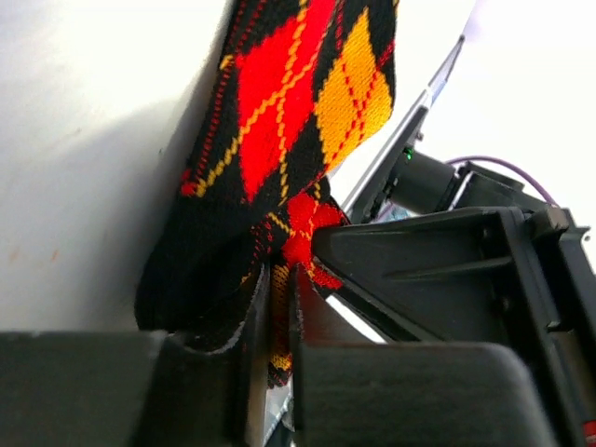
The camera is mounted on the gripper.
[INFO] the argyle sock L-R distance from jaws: Right 0.8 cm
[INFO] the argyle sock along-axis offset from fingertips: 1.7 cm
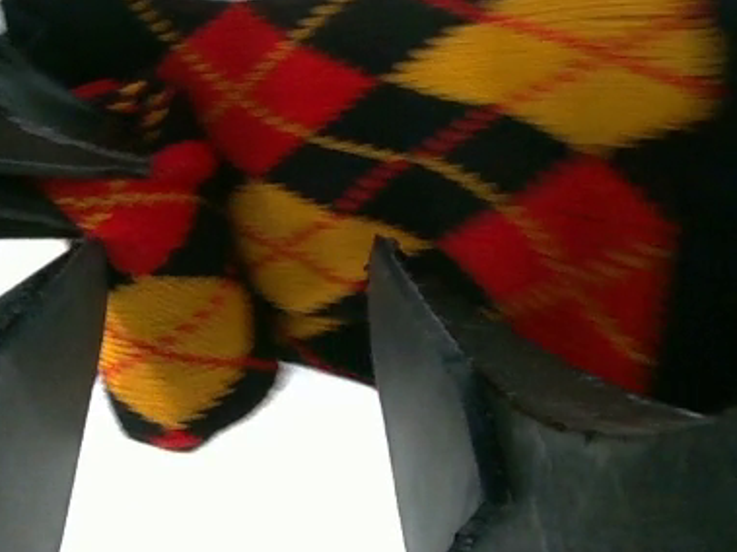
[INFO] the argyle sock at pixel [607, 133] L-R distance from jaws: Right 6.1 cm
